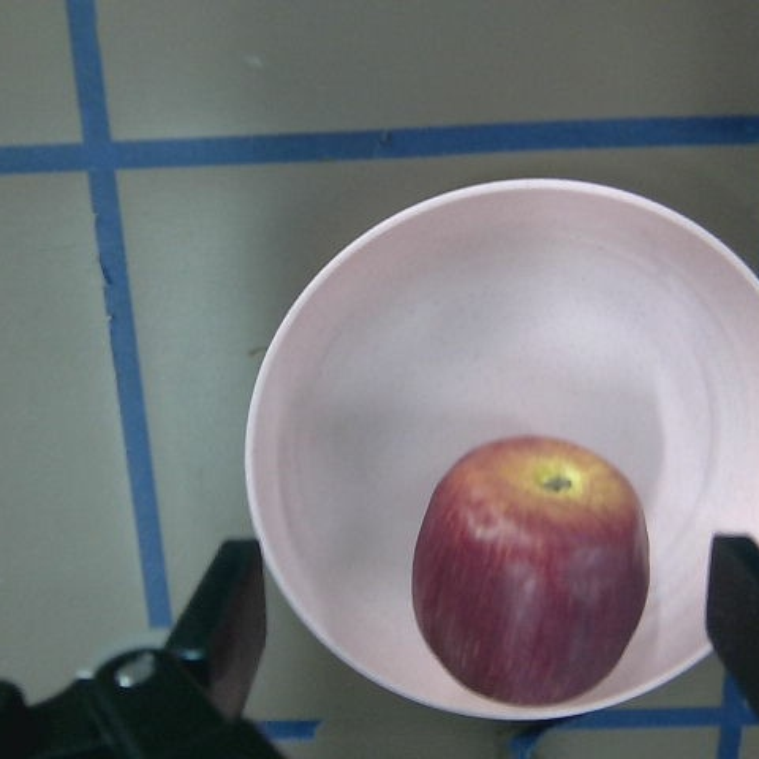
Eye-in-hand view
The bowl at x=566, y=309 is the target. How far do I shift sideways and vertically to align? Use centimetres. Return JSON. Count right and down as positive.
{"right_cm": 3.4, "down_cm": -4.0}

What is the distance that the fingertips are from the apple? Use centimetres. Return JSON.
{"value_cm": 5.4}

How far does the camera sit from the bowl? Use centimetres. Return JSON.
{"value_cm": 26.3}

